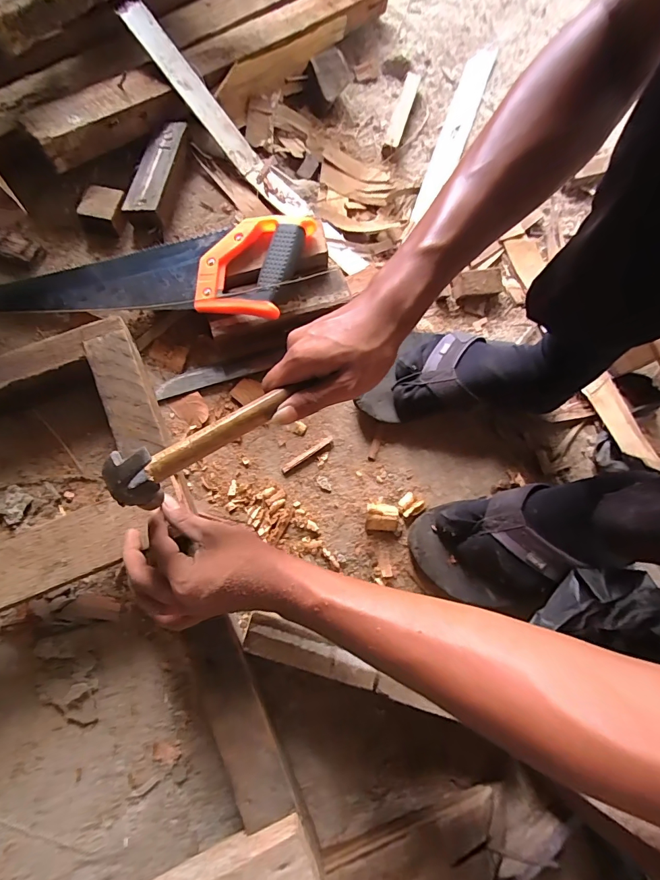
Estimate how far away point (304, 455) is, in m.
0.48
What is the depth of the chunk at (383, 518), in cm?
45.9
